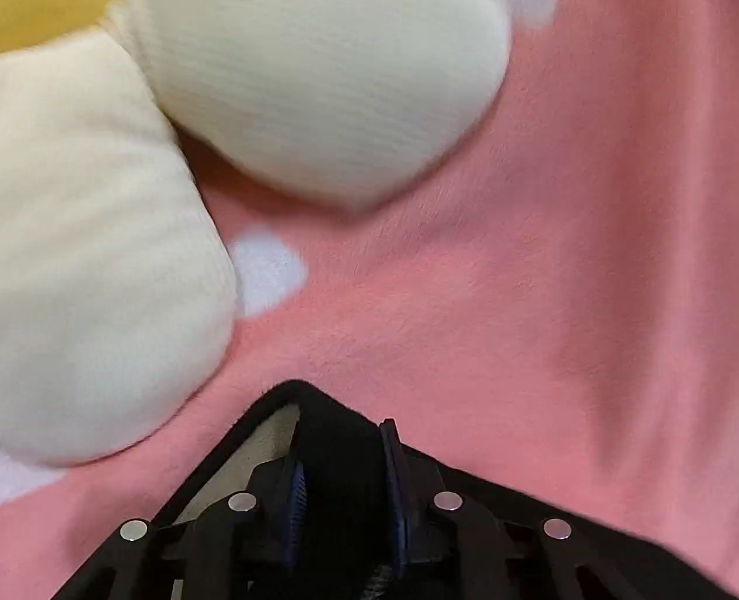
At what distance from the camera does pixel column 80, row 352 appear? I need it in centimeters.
10.0 centimeters.
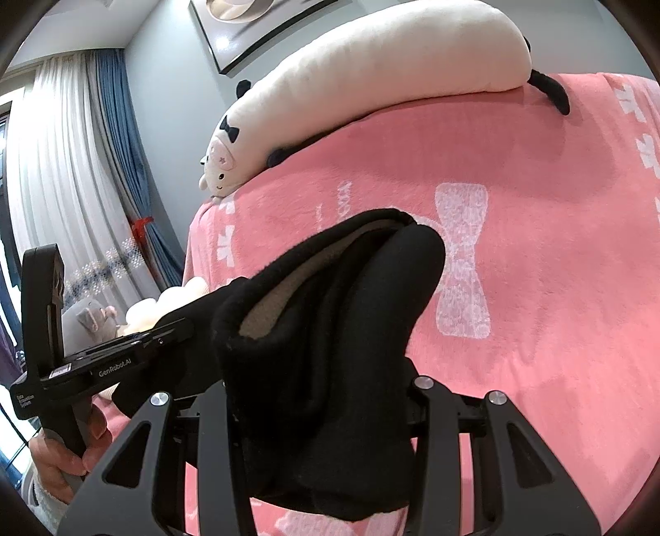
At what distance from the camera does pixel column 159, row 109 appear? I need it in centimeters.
83.8 centimeters.
